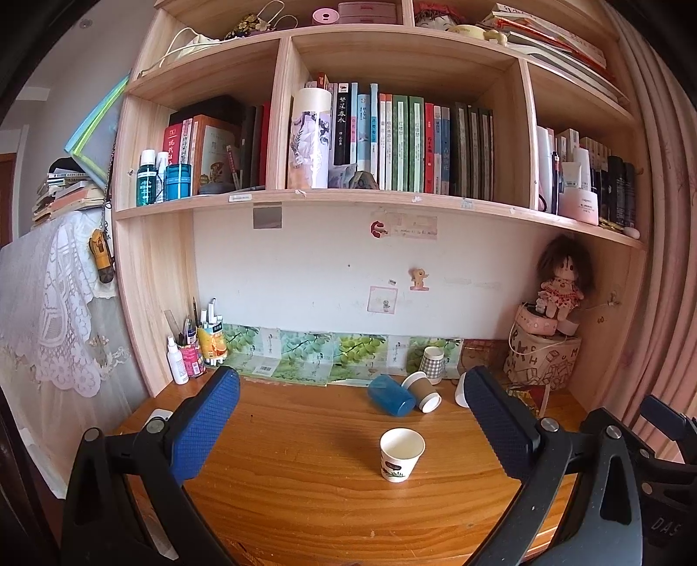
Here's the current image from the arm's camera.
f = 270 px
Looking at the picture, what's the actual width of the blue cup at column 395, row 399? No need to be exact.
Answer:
approx. 7 centimetres
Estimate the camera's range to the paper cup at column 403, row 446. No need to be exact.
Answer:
approx. 39 centimetres
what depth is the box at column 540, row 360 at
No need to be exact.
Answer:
approx. 55 centimetres
